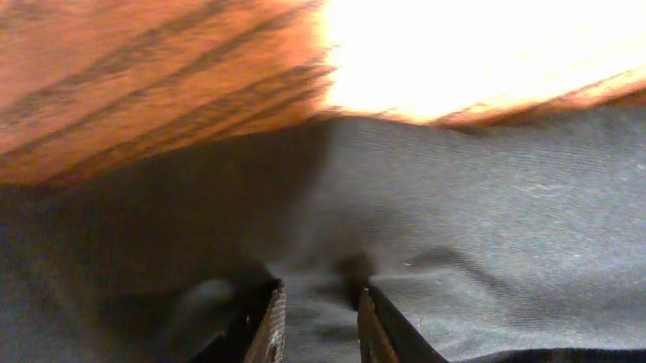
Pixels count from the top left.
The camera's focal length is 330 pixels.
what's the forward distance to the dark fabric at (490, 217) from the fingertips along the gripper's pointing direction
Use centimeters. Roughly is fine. 1 centimeter
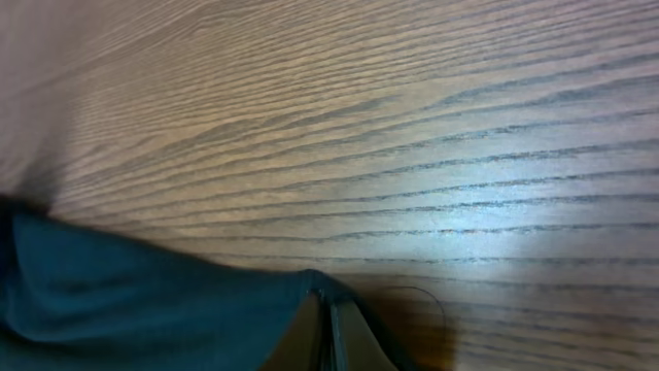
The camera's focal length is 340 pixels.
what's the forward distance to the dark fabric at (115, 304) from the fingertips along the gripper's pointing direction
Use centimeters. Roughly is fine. 11 centimeters
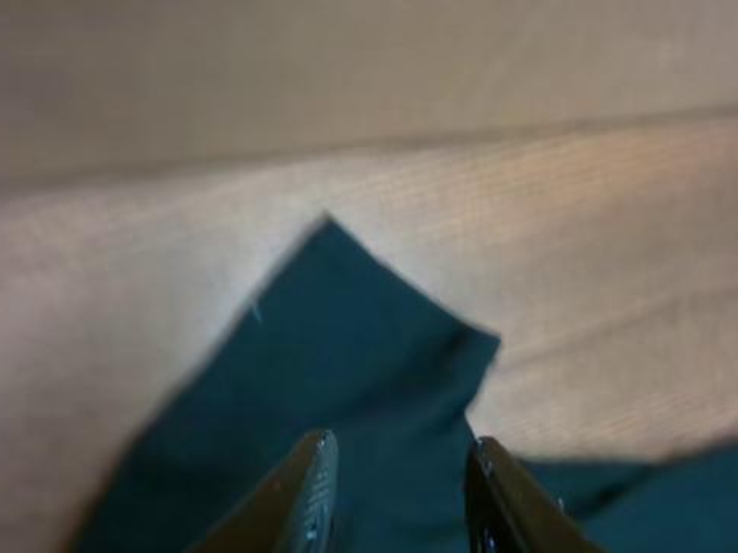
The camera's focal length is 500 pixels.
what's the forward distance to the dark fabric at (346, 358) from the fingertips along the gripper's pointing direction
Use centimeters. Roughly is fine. 18 centimeters
